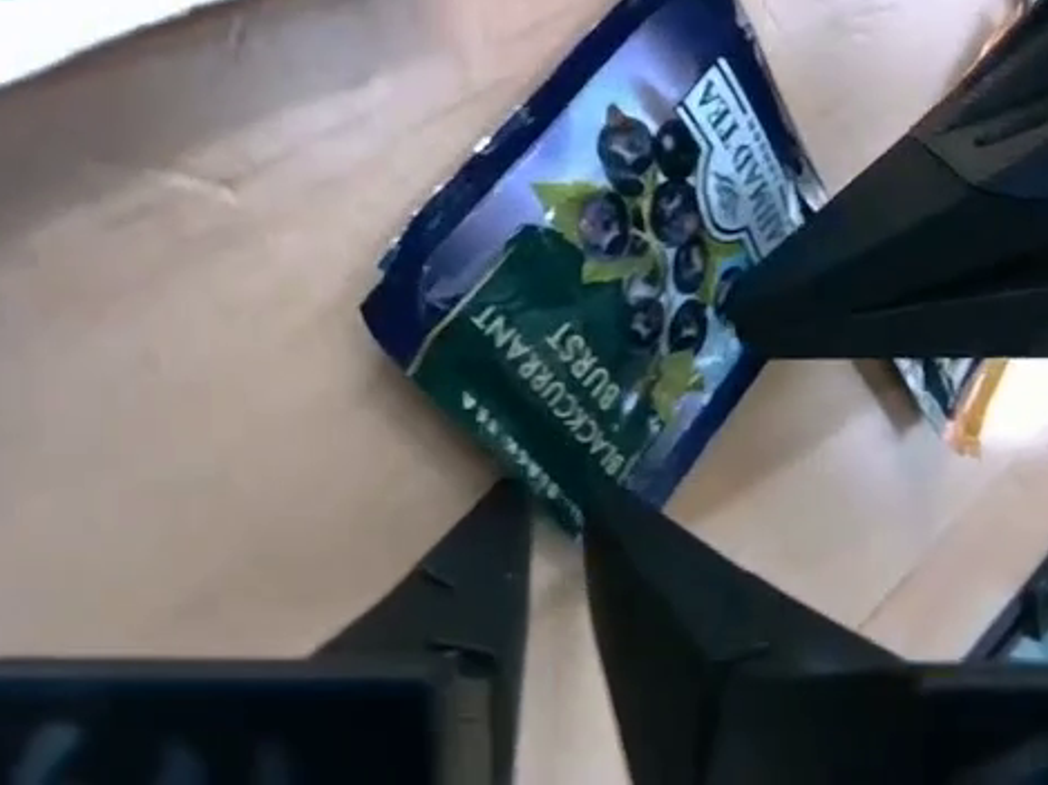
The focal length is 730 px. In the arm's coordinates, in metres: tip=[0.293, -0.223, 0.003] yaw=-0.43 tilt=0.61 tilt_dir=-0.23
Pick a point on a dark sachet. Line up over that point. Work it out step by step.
Dark sachet: at (570, 258)
Going straight down, the gripper lands at: (563, 513)
Gap right in the image: about -0.001 m
Gap up in the image: about 0.038 m
Image right, in the arm's axes = (cos(yaw), sin(yaw)) = (cos(-0.43), sin(-0.43)) = (0.909, -0.417)
Image up, in the arm's axes = (-sin(yaw), cos(yaw)) = (0.417, 0.909)
Move = gap right * image right + gap up * image up = -0.001 * (0.909, -0.417) + 0.038 * (0.417, 0.909) = (0.015, 0.035) m
New position = tip + move = (0.293, -0.223) + (0.015, 0.035) = (0.308, -0.188) m
Distance to move = sqrt(0.015^2 + 0.035^2) = 0.038 m
Lined up before moving (within 0.02 m)? 0.038 >= 0.02, so no
